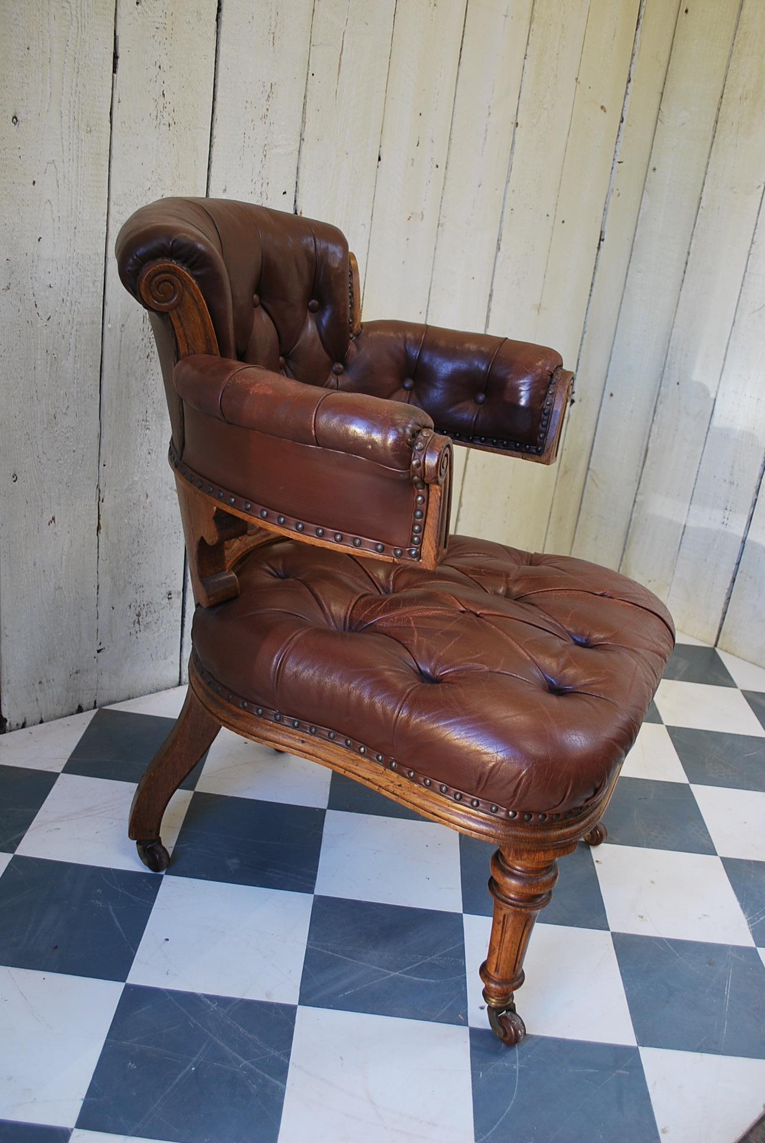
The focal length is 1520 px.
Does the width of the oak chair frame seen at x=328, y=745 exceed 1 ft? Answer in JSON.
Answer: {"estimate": true}
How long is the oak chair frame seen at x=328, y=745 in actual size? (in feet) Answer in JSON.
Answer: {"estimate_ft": 3.3}
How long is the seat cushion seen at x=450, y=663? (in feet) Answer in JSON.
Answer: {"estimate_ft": 1.8}
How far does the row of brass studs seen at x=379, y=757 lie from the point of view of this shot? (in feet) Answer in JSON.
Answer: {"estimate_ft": 5.8}
